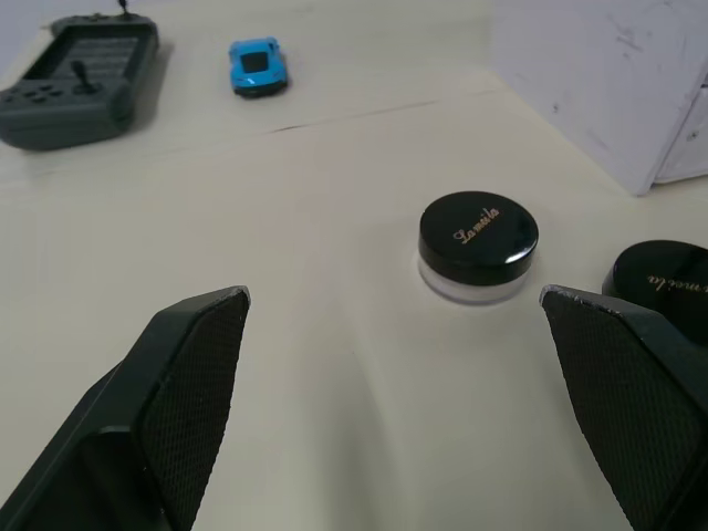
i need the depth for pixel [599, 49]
9.3 in

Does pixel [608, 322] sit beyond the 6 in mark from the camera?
no

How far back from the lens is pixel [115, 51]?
15.0 in

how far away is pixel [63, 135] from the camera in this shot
12.0 in

